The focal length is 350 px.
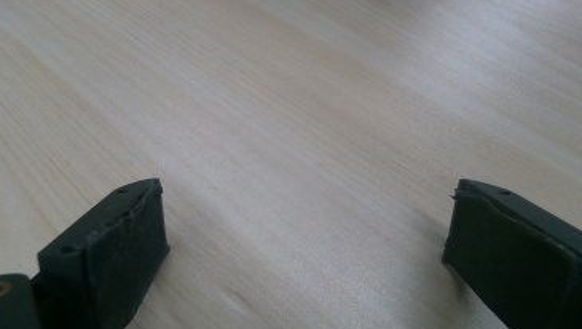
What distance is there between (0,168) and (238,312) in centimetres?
9.2

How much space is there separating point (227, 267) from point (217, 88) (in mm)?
67

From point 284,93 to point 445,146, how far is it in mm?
60

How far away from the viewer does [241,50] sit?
141 mm

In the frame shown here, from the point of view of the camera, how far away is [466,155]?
12.1 cm

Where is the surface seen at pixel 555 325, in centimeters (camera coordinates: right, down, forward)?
(4.4, 2.7, 5.9)

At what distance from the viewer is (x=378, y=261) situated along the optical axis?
10.2 centimetres

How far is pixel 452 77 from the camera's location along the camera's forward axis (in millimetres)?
139

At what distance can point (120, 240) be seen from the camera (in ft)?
0.207

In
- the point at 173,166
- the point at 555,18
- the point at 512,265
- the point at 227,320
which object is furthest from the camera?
the point at 555,18

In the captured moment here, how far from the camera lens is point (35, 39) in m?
0.140

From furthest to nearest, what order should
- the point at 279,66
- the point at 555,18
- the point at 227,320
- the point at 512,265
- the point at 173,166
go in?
1. the point at 555,18
2. the point at 279,66
3. the point at 173,166
4. the point at 227,320
5. the point at 512,265

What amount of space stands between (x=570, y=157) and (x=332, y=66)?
0.089 m

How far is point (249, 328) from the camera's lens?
3.58 inches

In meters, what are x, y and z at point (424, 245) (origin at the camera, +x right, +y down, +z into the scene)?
(0.040, 0.024, 0.105)

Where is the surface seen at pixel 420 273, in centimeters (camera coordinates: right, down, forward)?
(3.7, 3.1, 10.0)

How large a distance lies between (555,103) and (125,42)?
0.558ft

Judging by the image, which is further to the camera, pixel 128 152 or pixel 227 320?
pixel 128 152

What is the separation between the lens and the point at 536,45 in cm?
14.9

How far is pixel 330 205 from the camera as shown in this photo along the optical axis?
11.0cm

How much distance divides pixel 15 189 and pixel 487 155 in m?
0.157

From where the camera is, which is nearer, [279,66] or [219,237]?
[219,237]

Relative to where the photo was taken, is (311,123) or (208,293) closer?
(208,293)
